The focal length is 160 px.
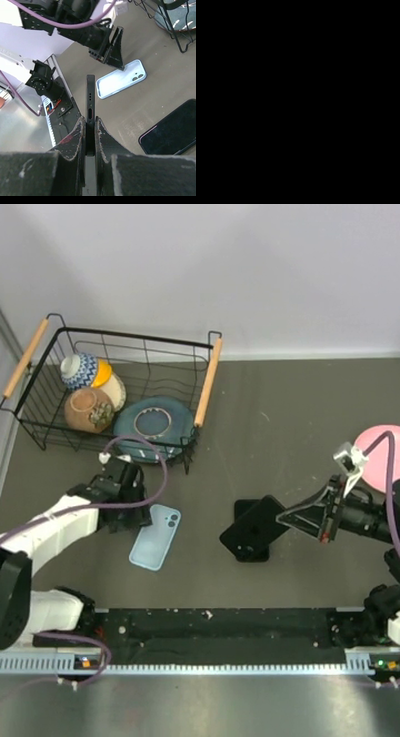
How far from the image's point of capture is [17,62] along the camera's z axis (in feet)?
1.493

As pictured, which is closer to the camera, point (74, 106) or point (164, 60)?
point (164, 60)

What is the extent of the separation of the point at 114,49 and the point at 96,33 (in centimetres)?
6.5

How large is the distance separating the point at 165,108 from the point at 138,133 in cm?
8.5

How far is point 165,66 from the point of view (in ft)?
1.373

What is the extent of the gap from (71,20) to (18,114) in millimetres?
518

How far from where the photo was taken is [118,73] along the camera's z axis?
0.496 m

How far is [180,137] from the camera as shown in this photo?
30.9 cm

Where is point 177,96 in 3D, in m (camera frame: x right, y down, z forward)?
(0.181, -0.002, 0.363)

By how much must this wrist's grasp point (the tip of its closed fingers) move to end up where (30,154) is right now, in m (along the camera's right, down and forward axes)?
(-0.009, -0.009, -0.115)

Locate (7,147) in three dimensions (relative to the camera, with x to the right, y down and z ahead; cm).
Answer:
(-36.2, 19.6, 62.5)

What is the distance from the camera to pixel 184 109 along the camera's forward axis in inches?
13.03

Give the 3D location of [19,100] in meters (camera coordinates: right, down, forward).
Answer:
(-0.381, 0.011, 0.766)

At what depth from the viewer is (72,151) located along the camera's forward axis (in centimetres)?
7.3

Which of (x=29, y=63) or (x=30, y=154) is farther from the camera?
(x=29, y=63)

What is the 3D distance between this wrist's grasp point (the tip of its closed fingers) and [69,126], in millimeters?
364

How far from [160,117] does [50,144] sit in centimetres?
34.3

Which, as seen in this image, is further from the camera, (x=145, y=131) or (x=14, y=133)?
(x=14, y=133)

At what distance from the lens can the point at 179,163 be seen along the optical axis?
0.033 m

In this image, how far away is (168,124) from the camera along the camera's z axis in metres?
0.333

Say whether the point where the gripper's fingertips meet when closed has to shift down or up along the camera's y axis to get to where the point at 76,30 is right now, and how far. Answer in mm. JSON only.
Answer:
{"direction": "up", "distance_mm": 179}

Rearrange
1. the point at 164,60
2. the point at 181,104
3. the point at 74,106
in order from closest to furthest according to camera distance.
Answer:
1. the point at 181,104
2. the point at 164,60
3. the point at 74,106

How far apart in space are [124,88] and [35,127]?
36.1 cm

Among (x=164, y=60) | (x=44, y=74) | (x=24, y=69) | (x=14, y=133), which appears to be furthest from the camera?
(x=14, y=133)

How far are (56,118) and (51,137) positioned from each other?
0.217ft

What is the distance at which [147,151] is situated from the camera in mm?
329

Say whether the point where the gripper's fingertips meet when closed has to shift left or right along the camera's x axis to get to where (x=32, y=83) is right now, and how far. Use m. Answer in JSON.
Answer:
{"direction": "left", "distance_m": 0.199}
